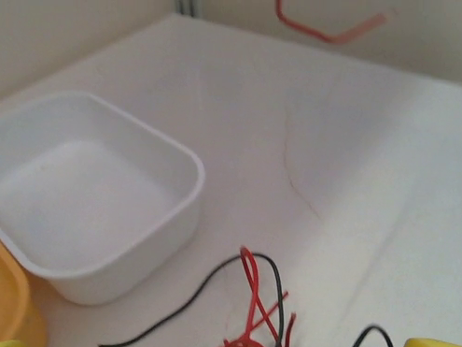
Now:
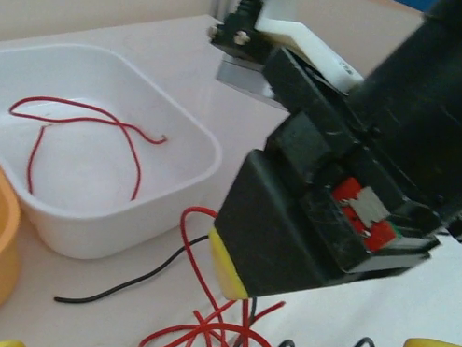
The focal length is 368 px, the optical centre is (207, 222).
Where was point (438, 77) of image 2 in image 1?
moved
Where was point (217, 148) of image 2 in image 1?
[196, 167]
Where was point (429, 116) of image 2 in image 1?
moved
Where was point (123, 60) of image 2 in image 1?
[94, 99]
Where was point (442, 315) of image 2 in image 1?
out of view
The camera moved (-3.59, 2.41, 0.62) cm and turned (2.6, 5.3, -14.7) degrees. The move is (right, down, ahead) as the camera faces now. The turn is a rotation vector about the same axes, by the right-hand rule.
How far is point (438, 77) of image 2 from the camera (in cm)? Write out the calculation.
Same point in image 1: it moved, so can't triangulate
Estimated depth ≈ 8.2 cm
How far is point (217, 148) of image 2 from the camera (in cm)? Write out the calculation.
Same point in image 1: (196, 167)
Lens distortion: small
Corrected for the turn = (196, 167) rotated by (-2.6, -5.3, 14.7) degrees = (175, 178)
Disparity in x = 175 - 217 = -42 px
Pixels from centre = 175 - 207 = -32 px
Depth = (focal length × move right - pixels from centre × move ahead) / disparity = (368 × (-3.59) - (-32) × 0.62) / (-42) = (-1321.12 - (-19.84)) / (-42) = -1301.28 / (-42) = 31.0 cm
